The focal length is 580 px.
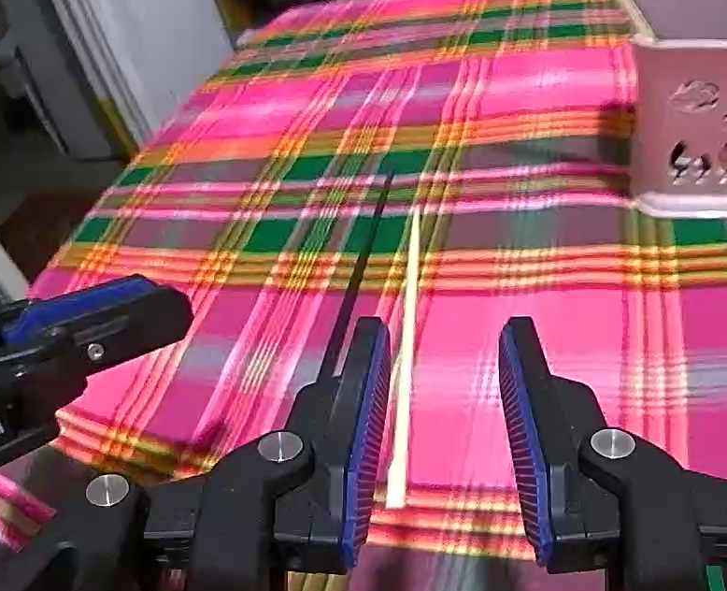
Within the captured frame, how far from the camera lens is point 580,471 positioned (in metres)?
0.08

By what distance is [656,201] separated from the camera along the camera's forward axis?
0.30m

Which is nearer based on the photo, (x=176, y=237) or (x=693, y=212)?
(x=693, y=212)

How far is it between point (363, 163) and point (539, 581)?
0.32 metres

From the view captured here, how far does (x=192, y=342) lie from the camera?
35.2cm

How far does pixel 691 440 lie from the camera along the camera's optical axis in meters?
0.21

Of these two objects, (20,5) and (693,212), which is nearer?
(693,212)

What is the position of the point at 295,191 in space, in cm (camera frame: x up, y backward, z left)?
(7.7, -42.9, 5.2)

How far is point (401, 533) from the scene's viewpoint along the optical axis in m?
0.23

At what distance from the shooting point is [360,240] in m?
0.37

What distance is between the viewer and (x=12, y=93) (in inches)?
91.80

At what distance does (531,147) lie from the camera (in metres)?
0.38

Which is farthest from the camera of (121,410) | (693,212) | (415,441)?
(121,410)

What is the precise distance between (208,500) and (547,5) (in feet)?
2.03

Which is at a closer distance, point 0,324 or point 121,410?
point 0,324

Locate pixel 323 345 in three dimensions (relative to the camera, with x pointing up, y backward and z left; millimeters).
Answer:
(-28, -319, 22)

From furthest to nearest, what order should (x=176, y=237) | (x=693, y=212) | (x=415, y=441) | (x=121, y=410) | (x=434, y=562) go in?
(x=176, y=237) > (x=121, y=410) > (x=693, y=212) > (x=415, y=441) > (x=434, y=562)

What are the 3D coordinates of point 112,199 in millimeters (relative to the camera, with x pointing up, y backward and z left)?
(82, -507, 241)

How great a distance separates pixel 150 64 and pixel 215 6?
28.2 centimetres

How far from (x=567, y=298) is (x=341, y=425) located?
22.4 centimetres

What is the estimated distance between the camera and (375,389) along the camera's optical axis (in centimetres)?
10.4

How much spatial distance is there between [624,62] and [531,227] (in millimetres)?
214

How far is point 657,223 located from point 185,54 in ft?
4.74
